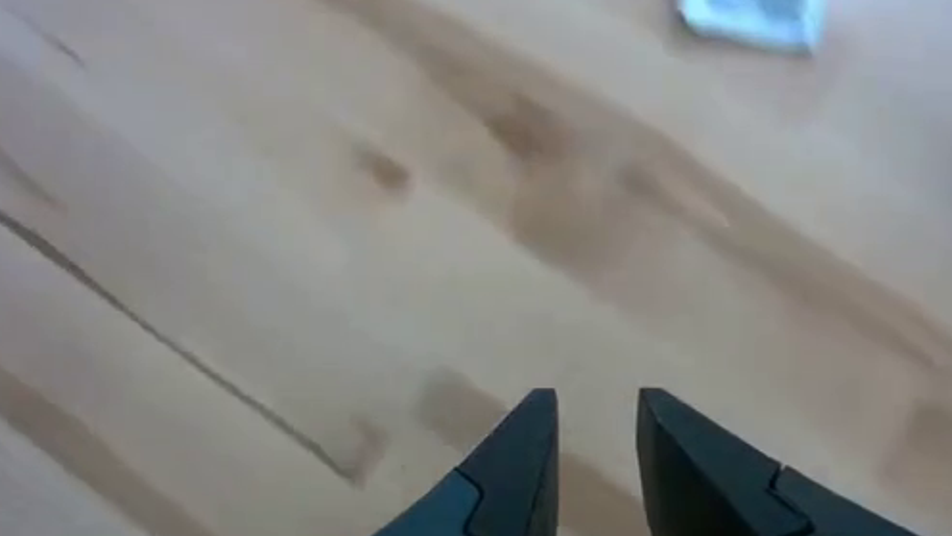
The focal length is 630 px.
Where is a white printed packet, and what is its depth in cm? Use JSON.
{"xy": [749, 8], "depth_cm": 21.7}
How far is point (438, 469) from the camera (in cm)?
18.4
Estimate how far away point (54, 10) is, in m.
0.21
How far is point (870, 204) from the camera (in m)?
0.21
